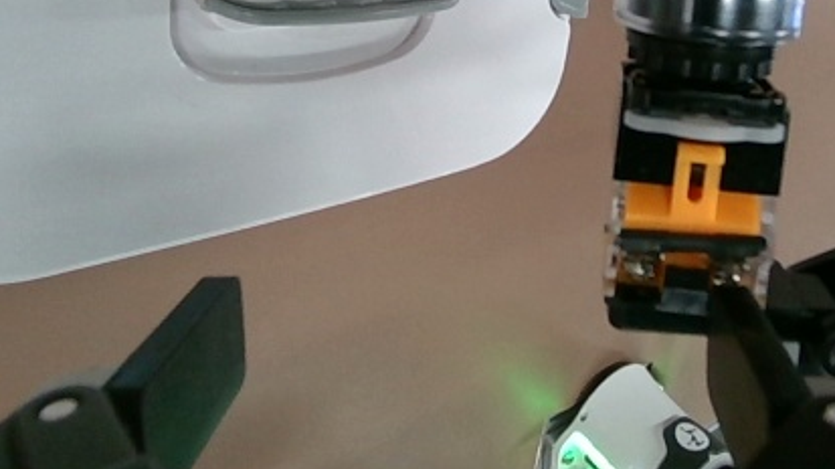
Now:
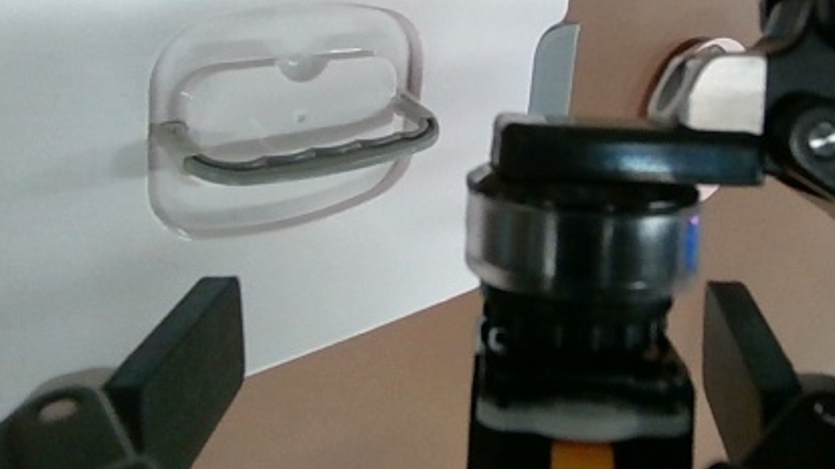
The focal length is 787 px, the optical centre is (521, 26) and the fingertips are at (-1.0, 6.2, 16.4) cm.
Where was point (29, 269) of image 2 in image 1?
[53, 93]
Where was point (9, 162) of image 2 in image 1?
out of view
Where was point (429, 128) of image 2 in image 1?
out of view
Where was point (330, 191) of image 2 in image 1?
[351, 49]
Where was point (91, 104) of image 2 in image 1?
out of view
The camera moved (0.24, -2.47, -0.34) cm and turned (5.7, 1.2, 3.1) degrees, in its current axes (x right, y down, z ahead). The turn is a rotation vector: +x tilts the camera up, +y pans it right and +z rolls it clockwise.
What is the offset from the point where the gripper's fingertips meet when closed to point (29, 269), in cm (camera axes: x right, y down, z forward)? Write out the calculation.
Same point in image 1: (53, 93)
Lens distortion: small
Corrected for the turn = (53, 93) rotated by (-5.7, -1.2, -3.1) degrees = (30, 201)
Shift in y = 201 − 269 = -68 px
Pixels from centre = 201 − 26 = 175 px
Depth = (focal length × move down − pixels from centre × move ahead) / shift = (787 × (-2.47) − 175 × (-0.34)) / (-68) = (-1943.89 − (-59.5)) / (-68) = -1884.39 / (-68) = 27.7 cm
Right of the camera ≈ -17.6 cm
Down from the camera ≈ 8.6 cm
From the fingertips = (right, down, depth) − fingertips = (-17.6, 8.6, 27.7) − (-1.0, 6.2, 16.4) = (-16.6, 2.4, 11.3) cm
Is that point where the fingertips would close? no
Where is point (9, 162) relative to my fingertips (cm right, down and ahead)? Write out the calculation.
Same point in image 1: out of view, so can't triangulate
Estimated depth ≈ 25.7 cm
Right of the camera ≈ -17.0 cm
Down from the camera ≈ 4.5 cm
From the fingertips = (right, down, depth) − fingertips = (-17.0, 4.5, 25.7) − (-1.0, 6.2, 16.4) = (-16.0, -1.7, 9.3) cm
Is that point where the fingertips would close? no
